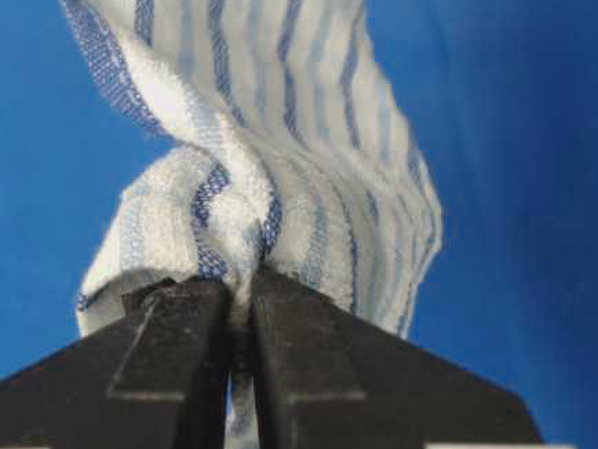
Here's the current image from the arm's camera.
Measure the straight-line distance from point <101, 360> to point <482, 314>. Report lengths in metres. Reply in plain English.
It's about 0.372 metres.

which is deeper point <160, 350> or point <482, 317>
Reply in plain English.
Point <482, 317> is the more distant one.

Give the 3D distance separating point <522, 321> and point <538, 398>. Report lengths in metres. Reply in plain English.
The distance is about 0.039 metres.

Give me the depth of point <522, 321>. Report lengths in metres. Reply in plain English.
I'd say 0.452 metres.

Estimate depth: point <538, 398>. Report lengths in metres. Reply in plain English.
Around 0.435 metres.

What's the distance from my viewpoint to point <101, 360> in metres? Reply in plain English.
I'd say 0.099 metres.

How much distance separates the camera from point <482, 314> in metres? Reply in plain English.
Close to 0.452 metres.

